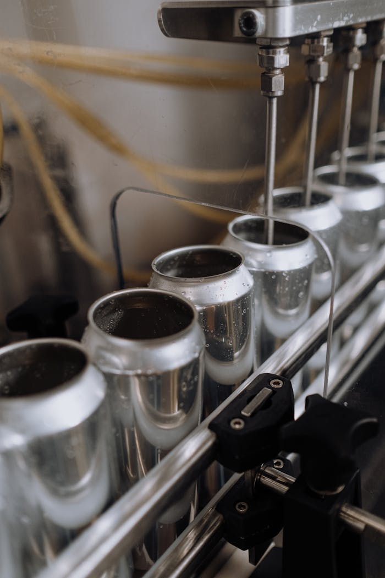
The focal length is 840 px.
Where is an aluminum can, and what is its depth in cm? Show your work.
Pixel: (150, 388)
Opposite edges: (143, 288), (161, 552)
Apparent span = √((161 − 143)² + (552 − 288)²) = 265 px
Actual span ≈ 14.2 cm
Distance from the camera = focal length × actual span ÷ apparent span = 840 × 14.2 ÷ 265 = 45.0 cm
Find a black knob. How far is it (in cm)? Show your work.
Pixel: (327, 441)
Opposite edges: (310, 486), (341, 405)
Apparent span = √((341 − 310)² + (486 − 405)²) = 87 px
Actual span ≈ 4.2 cm
Distance from the camera = focal length × actual span ÷ apparent span = 840 × 4.2 ÷ 87 = 40.6 cm
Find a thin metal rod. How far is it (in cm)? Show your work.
Pixel: (269, 165)
Opposite edges: (268, 243), (271, 96)
Apparent span = √((271 − 268)² + (243 − 96)²) = 147 px
Actual span ≈ 9.7 cm
Distance from the camera = focal length × actual span ÷ apparent span = 840 × 9.7 ÷ 147 = 55.4 cm
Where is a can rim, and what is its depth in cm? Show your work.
Pixel: (140, 340)
Opposite edges: (87, 317), (197, 316)
Apparent span = √((197 − 87)² + (317 − 316)²) = 110 px
Actual span ≈ 5.8 cm
Distance from the camera = focal length × actual span ÷ apparent span = 840 × 5.8 ÷ 110 = 44.3 cm
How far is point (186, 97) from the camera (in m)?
0.623
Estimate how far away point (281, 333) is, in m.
0.572
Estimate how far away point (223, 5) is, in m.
0.506
